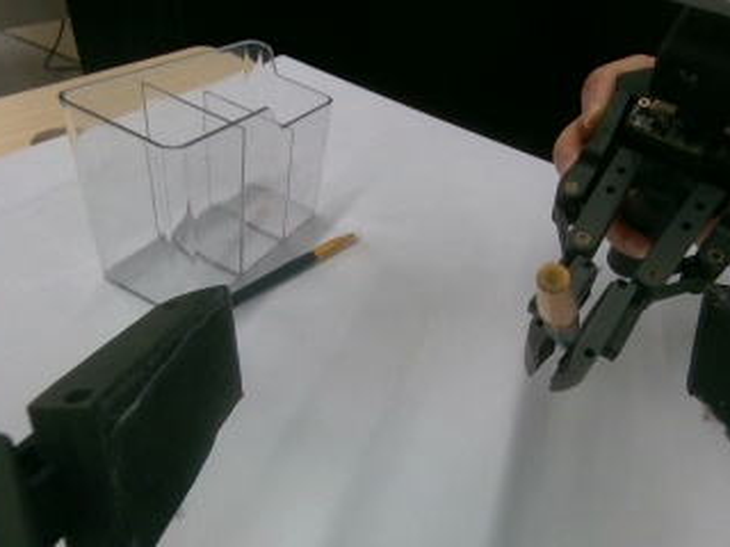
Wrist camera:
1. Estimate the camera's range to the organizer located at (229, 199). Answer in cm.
approximately 24.0 cm
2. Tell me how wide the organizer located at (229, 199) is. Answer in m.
approximately 0.131 m
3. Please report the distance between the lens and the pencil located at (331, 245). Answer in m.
approximately 0.320 m
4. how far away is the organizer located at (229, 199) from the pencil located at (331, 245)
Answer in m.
approximately 0.089 m
